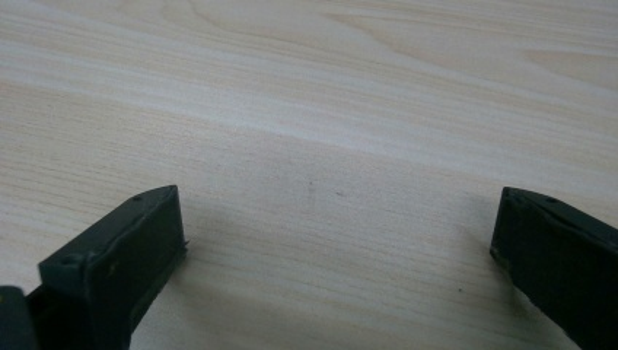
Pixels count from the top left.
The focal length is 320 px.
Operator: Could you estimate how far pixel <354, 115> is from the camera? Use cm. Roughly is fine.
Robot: 14 centimeters
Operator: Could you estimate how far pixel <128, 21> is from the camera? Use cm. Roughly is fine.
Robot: 16 centimeters
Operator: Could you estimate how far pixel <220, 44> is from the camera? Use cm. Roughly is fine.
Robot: 15 centimeters
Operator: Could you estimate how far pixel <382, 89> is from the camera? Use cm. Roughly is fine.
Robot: 14 centimeters
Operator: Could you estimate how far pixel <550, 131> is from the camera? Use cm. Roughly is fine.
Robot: 13 centimeters
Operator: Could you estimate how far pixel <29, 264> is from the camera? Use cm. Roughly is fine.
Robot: 11 centimeters
